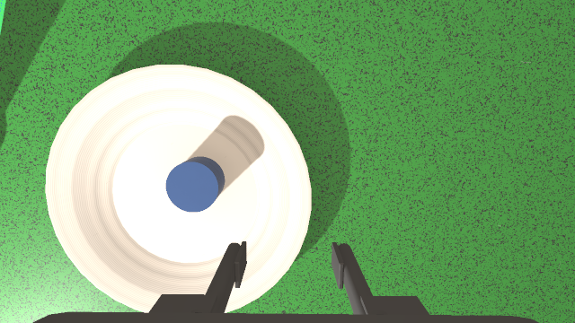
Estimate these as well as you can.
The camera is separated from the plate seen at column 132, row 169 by 29 centimetres.
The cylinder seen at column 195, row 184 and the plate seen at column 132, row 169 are 8 centimetres apart.
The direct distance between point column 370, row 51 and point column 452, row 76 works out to 8 centimetres.
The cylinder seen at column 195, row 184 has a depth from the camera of 26 centimetres.
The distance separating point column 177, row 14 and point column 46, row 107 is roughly 15 centimetres.
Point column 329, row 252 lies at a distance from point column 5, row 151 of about 34 centimetres.
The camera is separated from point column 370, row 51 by 28 centimetres.
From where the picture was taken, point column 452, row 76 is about 28 centimetres away.
